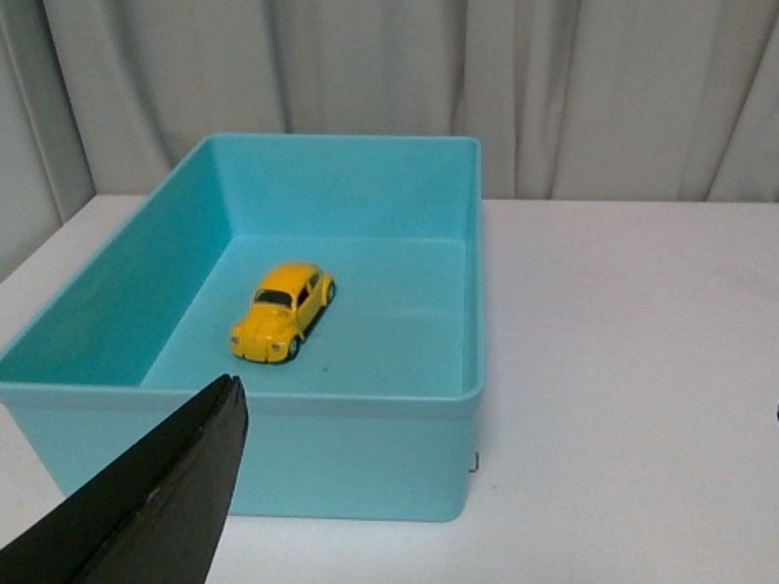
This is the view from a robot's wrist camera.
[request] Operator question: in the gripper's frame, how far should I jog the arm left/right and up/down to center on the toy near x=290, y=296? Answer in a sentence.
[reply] Move the gripper 4.6 inches to the left and 7.8 inches down.
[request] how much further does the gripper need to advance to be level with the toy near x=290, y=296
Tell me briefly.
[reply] 12.2 inches.
